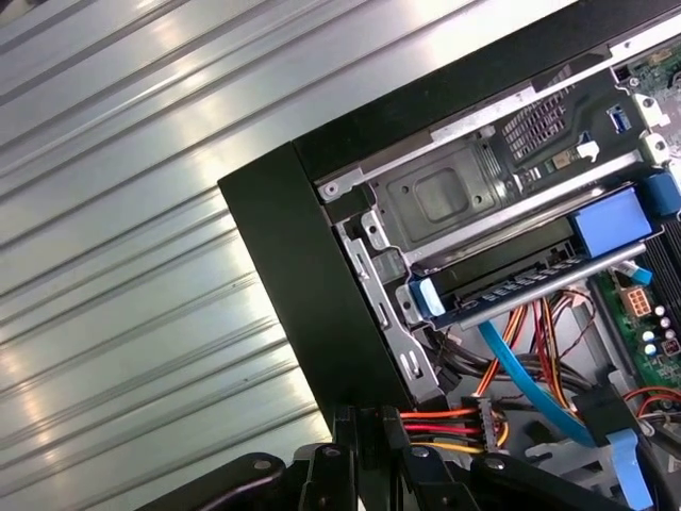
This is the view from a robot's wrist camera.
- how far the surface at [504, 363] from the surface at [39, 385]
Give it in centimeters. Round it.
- Around 40 cm.
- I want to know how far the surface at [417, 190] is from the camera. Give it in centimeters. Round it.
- Around 34 cm.
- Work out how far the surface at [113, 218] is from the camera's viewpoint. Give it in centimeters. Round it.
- Around 37 cm.
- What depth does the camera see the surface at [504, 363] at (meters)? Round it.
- Around 0.23 m.
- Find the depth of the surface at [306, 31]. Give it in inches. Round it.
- Around 14 in.
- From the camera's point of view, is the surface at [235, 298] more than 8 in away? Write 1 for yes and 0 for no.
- 1
